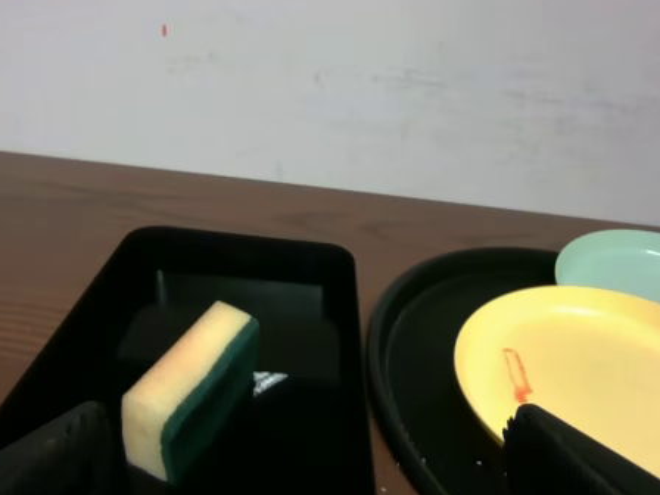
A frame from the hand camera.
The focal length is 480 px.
**Question:** How far left/right must the TCP travel to sit in line with the yellow plate near x=601, y=379?
**Answer:** About 0.204 m to the right.

**Question:** Along the approach direction, how far must the gripper still advance to reach the yellow plate near x=601, y=379?
**Answer:** The yellow plate near x=601, y=379 is 0.191 m ahead.

